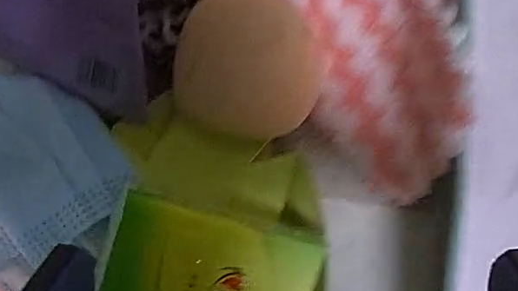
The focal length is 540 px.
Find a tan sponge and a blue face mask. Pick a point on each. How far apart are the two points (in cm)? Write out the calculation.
Tan sponge: at (251, 71), depth ≈ 16.6 cm
Blue face mask: at (8, 167), depth ≈ 15.2 cm
Offset in the image plane ≈ 8.3 cm
Depth offset = 16.6 − 15.2 = 1.4 cm
Straight-line distance = √(offset in the image plane² + depth offset²) = √(8.3² + 1.4²) = 8.4 cm
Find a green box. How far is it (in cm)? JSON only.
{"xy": [208, 288], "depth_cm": 14.4}
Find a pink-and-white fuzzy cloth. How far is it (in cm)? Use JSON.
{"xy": [355, 10], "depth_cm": 19.4}
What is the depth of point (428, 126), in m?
0.16
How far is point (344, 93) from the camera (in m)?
0.18
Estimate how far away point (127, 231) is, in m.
0.14
